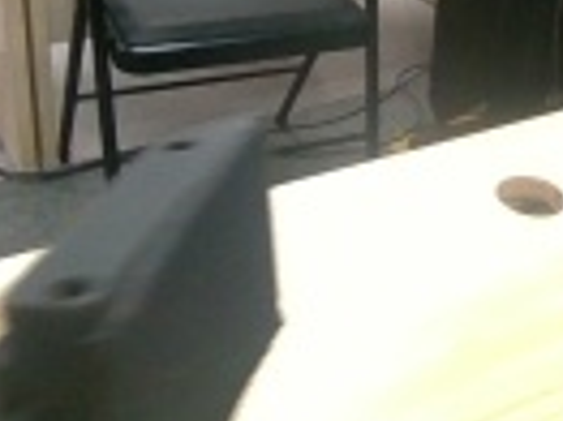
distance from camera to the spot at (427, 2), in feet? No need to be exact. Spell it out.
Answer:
Seven feet.
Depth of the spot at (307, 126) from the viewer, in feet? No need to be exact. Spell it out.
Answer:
Seven feet.
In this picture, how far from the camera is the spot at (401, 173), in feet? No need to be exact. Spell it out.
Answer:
Two feet.
